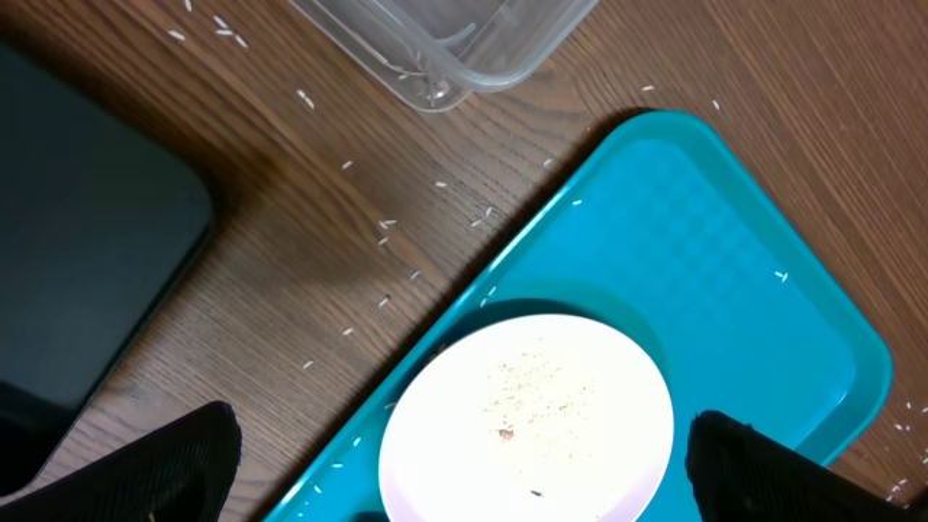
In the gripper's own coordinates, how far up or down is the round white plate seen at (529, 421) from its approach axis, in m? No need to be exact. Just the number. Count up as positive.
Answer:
-0.15
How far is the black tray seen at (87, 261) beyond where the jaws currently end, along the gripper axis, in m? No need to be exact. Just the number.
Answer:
0.14
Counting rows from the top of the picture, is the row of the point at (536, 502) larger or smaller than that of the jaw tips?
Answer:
larger
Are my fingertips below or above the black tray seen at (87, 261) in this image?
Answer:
below
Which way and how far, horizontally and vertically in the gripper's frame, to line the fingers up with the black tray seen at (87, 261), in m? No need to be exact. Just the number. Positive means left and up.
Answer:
+0.19, -0.03
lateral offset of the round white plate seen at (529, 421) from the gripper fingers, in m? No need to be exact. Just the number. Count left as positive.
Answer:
-0.04
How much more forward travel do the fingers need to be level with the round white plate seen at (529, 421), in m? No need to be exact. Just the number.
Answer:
0.15
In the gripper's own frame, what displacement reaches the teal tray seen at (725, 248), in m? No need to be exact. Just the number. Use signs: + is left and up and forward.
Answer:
-0.17, -0.05, +0.21
